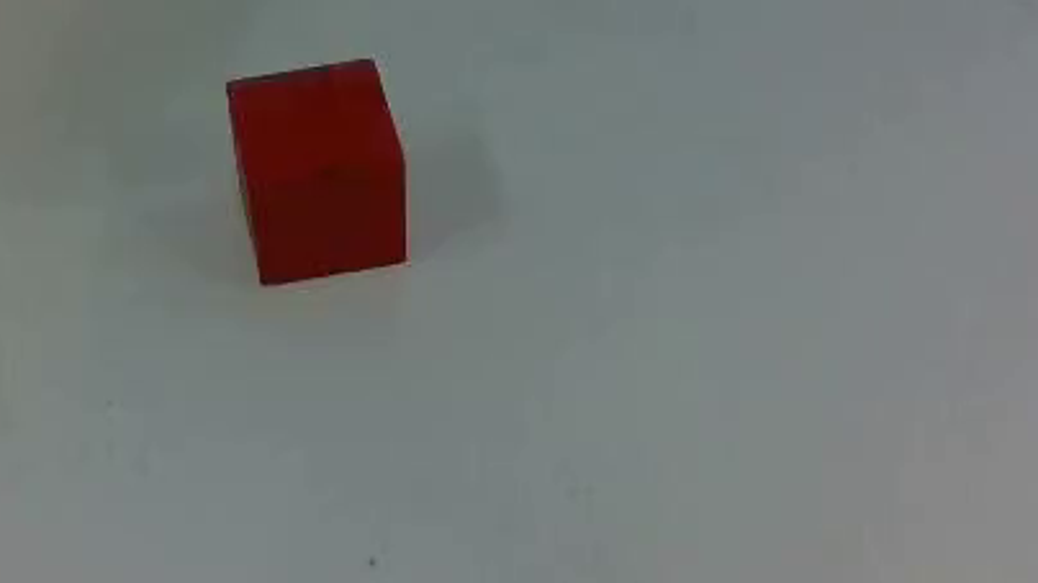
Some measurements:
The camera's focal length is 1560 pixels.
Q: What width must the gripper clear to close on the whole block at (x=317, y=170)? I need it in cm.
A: approximately 4.9 cm
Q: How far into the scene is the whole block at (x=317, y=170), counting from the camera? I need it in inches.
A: approximately 18.6 in
